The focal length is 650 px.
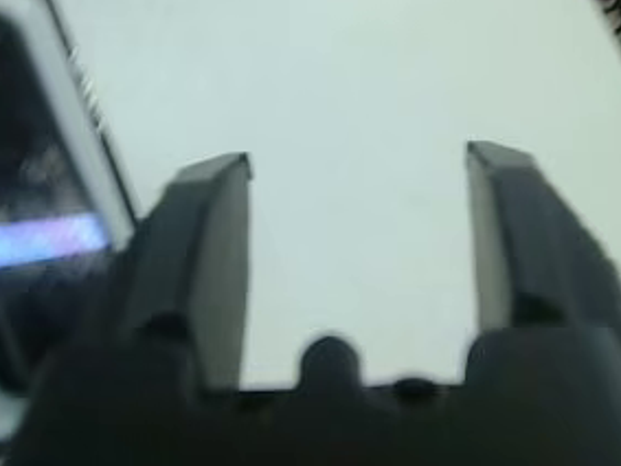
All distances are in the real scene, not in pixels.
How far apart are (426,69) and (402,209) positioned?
101mm

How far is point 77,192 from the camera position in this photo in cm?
15.2

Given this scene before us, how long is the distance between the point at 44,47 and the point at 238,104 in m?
0.078

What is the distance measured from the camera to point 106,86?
193 mm

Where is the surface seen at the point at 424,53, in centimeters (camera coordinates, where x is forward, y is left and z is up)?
(33.5, -6.0, 9.4)

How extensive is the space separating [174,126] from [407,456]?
16.7 cm

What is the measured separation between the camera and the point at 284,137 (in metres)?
0.236

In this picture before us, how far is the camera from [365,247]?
24.3cm

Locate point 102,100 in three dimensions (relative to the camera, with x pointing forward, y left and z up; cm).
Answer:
(19.1, 6.0, 3.9)

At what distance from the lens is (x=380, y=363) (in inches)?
8.83

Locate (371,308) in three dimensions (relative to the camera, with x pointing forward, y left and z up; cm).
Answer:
(23.2, -2.2, -2.7)

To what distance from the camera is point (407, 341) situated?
23.7 cm

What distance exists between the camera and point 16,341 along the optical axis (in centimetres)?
13.2

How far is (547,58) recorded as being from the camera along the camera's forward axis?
450 millimetres

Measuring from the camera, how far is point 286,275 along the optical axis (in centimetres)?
21.2
